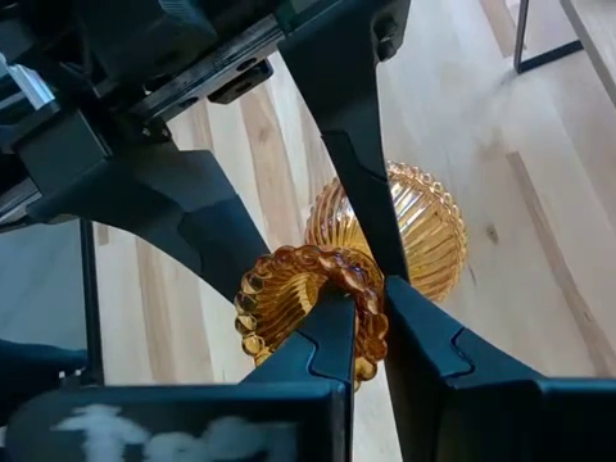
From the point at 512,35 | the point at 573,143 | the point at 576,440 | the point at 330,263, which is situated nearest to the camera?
the point at 576,440

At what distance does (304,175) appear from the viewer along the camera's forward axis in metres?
0.457

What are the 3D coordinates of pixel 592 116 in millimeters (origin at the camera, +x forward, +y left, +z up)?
(361, -259, 105)

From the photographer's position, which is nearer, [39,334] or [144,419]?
[144,419]

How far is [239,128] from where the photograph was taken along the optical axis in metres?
0.504

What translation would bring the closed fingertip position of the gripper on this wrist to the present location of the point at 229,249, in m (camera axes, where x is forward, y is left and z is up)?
(0.008, 0.039, 0.013)

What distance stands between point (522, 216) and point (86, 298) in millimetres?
502

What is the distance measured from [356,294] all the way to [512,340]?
31.2 cm

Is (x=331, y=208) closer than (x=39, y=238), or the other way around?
(x=331, y=208)

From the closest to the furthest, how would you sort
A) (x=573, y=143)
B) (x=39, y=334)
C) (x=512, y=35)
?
(x=573, y=143)
(x=512, y=35)
(x=39, y=334)

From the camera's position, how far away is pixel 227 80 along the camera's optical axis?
4.97 inches

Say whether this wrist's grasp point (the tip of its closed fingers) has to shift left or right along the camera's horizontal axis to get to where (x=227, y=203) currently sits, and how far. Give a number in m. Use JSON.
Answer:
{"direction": "left", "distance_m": 0.041}

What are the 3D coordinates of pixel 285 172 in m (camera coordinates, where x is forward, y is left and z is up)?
(0.467, 0.024, 0.065)

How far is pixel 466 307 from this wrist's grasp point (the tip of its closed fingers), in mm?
290

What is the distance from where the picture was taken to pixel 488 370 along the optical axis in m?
0.060

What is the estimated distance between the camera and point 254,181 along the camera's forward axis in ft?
1.572

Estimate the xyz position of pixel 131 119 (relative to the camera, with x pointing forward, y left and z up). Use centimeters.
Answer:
(11.5, 4.7, 3.0)

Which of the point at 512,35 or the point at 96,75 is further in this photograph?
the point at 512,35

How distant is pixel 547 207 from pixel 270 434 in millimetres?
392

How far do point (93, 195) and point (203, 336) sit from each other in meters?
0.375

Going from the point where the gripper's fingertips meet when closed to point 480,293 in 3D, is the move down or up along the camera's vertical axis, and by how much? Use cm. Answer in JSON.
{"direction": "down", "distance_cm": 3.7}

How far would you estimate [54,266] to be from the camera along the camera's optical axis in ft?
5.635

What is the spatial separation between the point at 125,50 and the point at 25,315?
1968 millimetres

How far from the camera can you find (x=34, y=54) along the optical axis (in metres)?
0.102

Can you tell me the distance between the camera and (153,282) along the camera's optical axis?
499 millimetres

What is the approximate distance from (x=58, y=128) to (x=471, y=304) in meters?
0.344

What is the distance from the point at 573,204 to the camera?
351 mm
